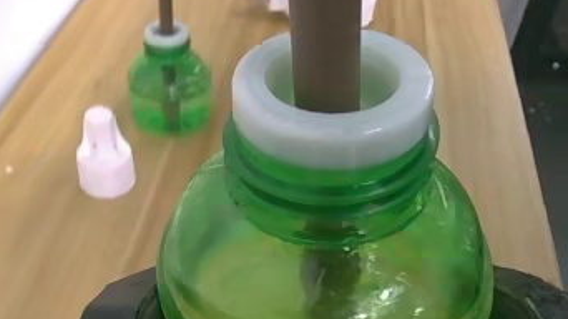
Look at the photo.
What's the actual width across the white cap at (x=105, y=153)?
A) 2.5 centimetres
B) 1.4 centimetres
A
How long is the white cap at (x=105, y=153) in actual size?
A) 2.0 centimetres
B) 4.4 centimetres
B
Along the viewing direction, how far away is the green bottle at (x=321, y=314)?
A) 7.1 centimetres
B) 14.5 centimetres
A
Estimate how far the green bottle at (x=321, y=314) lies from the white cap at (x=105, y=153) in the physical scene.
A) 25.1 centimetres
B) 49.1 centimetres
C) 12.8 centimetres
A
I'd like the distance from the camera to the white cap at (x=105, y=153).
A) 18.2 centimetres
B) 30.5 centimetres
B
